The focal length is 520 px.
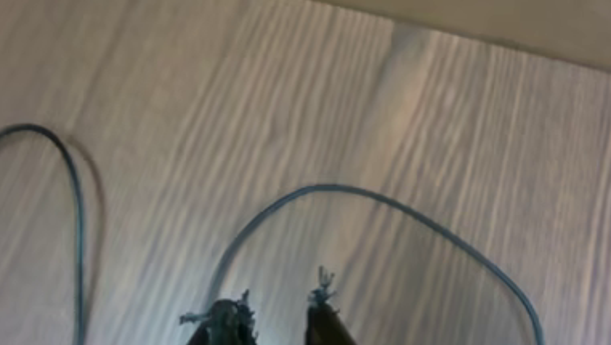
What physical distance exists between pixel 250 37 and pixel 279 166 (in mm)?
107

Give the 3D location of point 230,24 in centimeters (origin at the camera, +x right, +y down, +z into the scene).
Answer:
(-5.9, -11.6, 40.0)

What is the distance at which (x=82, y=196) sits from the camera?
0.362 m

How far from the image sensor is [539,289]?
1.123 feet

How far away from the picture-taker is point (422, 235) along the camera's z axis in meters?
0.353

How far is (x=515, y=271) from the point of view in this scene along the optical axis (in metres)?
0.346

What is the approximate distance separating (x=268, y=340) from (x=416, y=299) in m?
0.097

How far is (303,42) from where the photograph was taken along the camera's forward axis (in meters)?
0.394

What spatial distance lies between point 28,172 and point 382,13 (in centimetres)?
28.9

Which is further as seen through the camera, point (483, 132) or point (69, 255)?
point (483, 132)

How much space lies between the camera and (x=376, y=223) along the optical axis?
35.5cm

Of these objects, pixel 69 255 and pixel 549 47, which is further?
pixel 549 47

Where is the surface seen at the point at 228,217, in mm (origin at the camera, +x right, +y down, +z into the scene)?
(-53, 30, 357)

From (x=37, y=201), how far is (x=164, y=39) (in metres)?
0.152

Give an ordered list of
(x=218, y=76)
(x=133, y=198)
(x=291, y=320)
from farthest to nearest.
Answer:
(x=218, y=76)
(x=133, y=198)
(x=291, y=320)

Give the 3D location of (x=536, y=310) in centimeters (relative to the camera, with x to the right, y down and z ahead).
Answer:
(14.5, 8.6, 33.9)

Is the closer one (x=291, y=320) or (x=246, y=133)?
(x=291, y=320)

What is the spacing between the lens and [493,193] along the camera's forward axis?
14.18 inches

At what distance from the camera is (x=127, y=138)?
37.4 cm

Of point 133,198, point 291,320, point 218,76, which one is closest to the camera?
point 291,320

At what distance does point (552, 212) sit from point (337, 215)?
14.4 cm

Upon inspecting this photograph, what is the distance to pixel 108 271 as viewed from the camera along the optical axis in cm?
34.7

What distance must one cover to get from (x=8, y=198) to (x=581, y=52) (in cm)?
42.1
